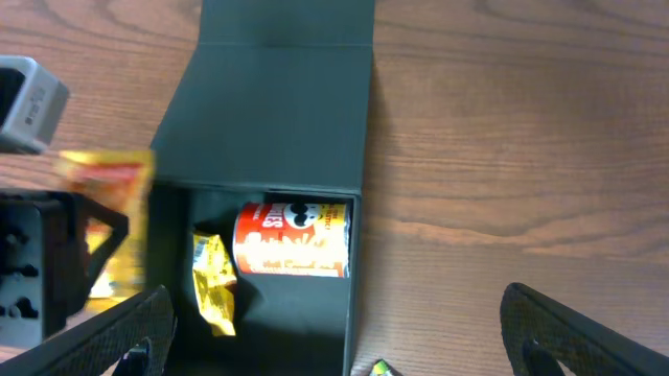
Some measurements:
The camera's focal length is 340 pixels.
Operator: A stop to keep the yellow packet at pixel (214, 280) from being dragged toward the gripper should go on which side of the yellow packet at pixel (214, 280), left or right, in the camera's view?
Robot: right
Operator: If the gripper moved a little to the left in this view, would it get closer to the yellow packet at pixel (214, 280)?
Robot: yes
